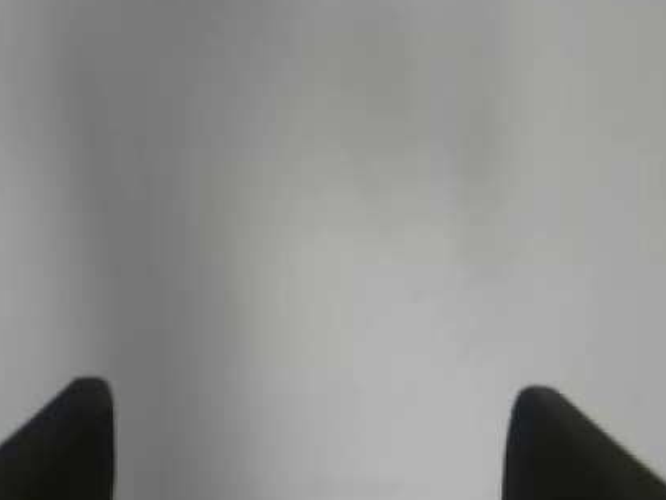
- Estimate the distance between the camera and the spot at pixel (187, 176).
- 25.4 cm.
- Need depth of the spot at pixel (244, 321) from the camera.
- 26.0 cm.
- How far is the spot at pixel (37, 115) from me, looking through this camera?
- 25.2 cm.
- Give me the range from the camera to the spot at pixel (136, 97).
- 25.1 cm.
